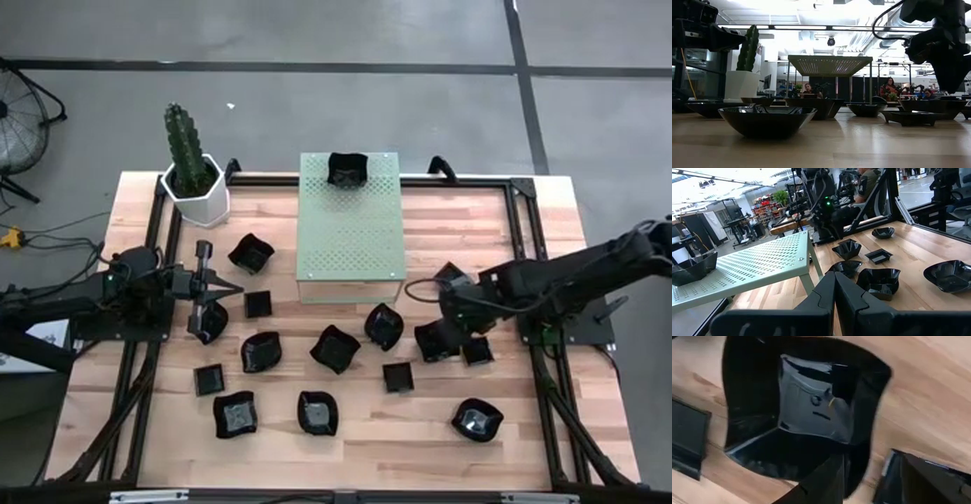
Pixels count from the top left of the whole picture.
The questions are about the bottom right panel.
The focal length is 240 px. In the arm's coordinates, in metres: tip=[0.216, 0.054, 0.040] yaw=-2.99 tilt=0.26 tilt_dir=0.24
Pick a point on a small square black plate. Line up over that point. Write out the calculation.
Small square black plate: at (891, 489)
Where the gripper would land: (888, 423)
Error right in the image: about 0.006 m
Error up in the image: about -0.049 m
Image right, in the arm's axes = (cos(yaw), sin(yaw)) = (cos(-2.99), sin(-2.99)) = (-0.989, -0.151)
Image up, in the arm's axes = (-sin(yaw), cos(yaw)) = (0.151, -0.989)
Move = error right * image right + error up * image up = 0.006 * (-0.989, -0.151) + (-0.049) * (0.151, -0.989) = (-0.013, 0.048) m
Goal = tip + move = (0.216, 0.054) + (-0.013, 0.048) = (0.203, 0.102) m
Length of the move = sqrt((-0.013)^2 + 0.048^2) = 0.050 m
Lined up before the move (within 0.02 m)? 0.050 >= 0.02, so no
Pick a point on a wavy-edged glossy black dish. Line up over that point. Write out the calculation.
Wavy-edged glossy black dish: at (799, 409)
Where the gripper would land: (888, 423)
Error right in the image: about -0.058 m
Error up in the image: about 0.006 m
Image right, in the arm's axes = (cos(yaw), sin(yaw)) = (cos(-2.99), sin(-2.99)) = (-0.989, -0.151)
Image up, in the arm's axes = (-sin(yaw), cos(yaw)) = (0.151, -0.989)
Move = error right * image right + error up * image up = -0.058 * (-0.989, -0.151) + 0.006 * (0.151, -0.989) = (0.058, 0.003) m
Goal = tip + move = (0.216, 0.054) + (0.058, 0.003) = (0.274, 0.057) m
Length of the move = sqrt(0.058^2 + 0.003^2) = 0.058 m
Lined up before the move (within 0.02 m)? 0.058 >= 0.02, so no
